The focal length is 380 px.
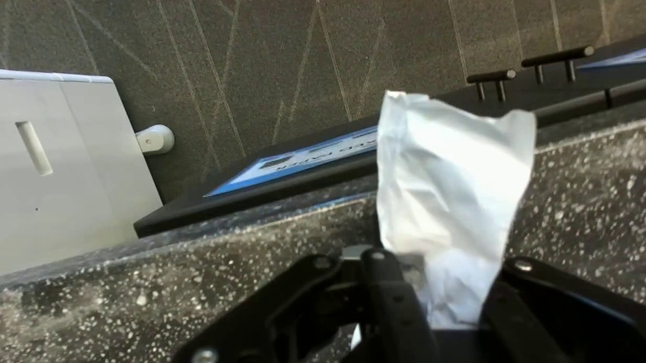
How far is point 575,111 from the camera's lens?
1.075 feet

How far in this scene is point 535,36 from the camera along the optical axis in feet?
2.993

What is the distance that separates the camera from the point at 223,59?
39.77 inches

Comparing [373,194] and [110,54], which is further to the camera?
[110,54]

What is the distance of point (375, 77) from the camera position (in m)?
0.980

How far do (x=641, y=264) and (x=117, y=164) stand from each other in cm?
103.7

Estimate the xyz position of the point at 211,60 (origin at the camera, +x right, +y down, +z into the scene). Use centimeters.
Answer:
(-29.3, -31.7, 101.4)

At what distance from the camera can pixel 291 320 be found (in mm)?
101

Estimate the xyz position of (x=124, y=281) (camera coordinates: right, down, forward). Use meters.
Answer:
(-0.102, 0.051, 0.198)

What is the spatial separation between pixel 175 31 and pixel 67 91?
301mm

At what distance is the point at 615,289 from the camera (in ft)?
0.583

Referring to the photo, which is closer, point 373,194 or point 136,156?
point 373,194

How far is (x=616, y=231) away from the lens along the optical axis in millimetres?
171

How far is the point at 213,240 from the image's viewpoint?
0.189 meters

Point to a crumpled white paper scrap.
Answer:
(448,199)

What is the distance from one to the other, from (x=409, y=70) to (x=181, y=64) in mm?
596

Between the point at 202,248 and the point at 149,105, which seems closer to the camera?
the point at 202,248

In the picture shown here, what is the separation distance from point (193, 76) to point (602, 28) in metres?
1.007
